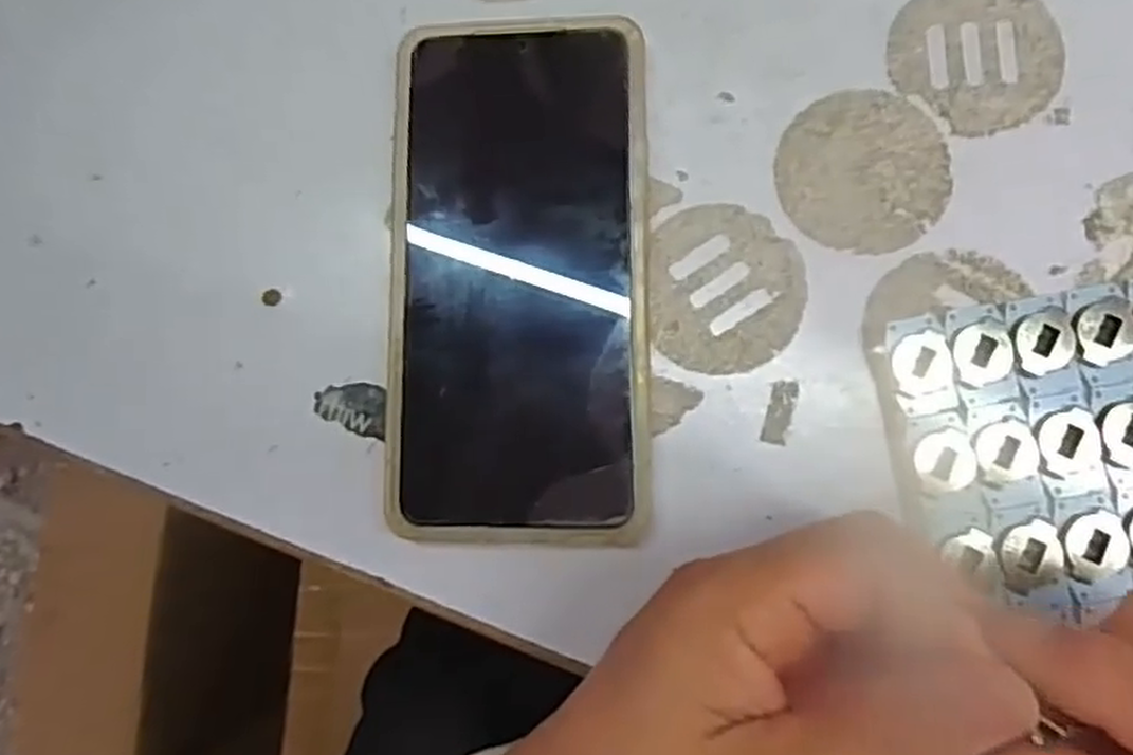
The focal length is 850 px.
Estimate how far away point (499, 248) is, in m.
0.264
